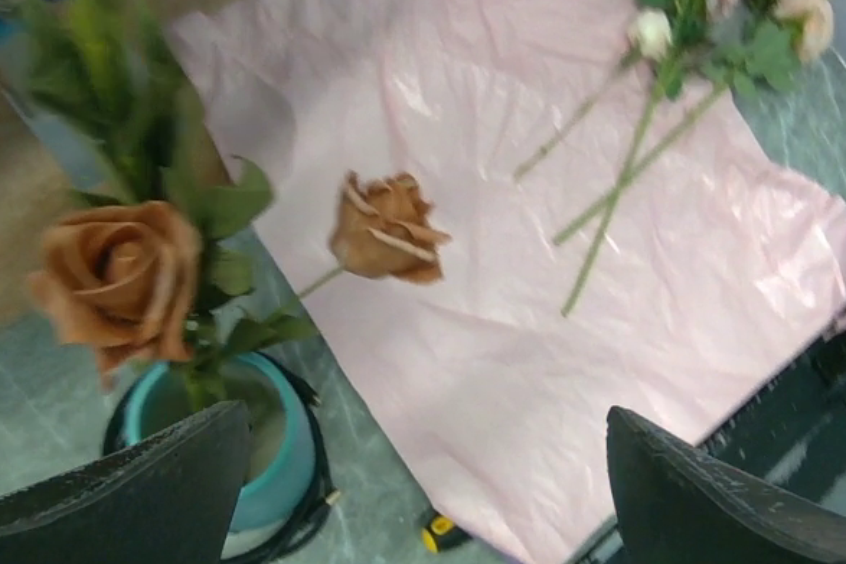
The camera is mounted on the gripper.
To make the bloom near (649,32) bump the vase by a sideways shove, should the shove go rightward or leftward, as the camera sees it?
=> leftward
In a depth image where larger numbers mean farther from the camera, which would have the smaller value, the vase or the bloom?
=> the vase
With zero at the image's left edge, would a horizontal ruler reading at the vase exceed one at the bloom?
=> no
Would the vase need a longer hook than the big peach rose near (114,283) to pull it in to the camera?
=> yes
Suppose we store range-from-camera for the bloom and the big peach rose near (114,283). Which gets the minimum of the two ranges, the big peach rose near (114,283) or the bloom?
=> the big peach rose
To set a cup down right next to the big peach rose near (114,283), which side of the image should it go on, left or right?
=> left
